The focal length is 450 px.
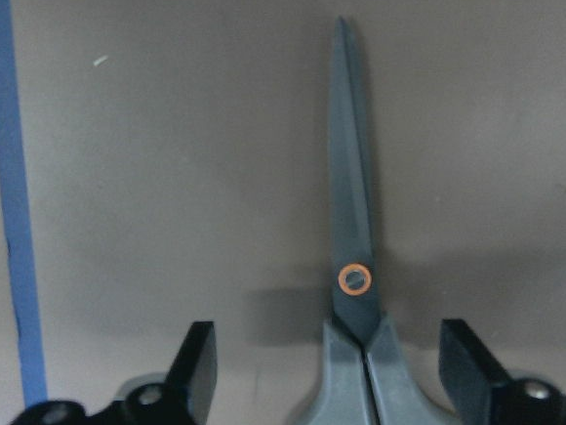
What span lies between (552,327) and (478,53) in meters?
0.10

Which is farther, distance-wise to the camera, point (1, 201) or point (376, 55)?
point (1, 201)

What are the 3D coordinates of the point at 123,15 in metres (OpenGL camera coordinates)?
(-0.051, 0.063, -0.144)

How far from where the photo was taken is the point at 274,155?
14.8 cm

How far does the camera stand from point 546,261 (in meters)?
0.15

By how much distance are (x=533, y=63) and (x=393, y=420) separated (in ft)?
0.41

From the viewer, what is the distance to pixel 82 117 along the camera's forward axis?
15.1 centimetres

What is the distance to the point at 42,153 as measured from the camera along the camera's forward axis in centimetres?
15.5

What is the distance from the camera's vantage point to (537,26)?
0.13 metres

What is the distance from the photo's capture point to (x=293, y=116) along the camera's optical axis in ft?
0.47

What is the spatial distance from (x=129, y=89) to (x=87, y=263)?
6.3 cm

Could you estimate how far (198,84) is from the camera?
0.477 feet

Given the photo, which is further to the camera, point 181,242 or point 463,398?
point 181,242

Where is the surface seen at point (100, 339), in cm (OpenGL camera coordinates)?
(-6.7, -4.6, -16.7)

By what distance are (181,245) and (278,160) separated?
45 millimetres

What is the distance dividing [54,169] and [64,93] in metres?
0.03

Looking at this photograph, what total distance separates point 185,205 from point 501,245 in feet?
0.35

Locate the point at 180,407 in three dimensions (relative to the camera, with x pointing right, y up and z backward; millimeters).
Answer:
(-24, -45, -104)

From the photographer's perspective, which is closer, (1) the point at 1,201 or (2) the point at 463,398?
(2) the point at 463,398

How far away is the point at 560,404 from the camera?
0.10m

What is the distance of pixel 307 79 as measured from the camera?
14.2cm
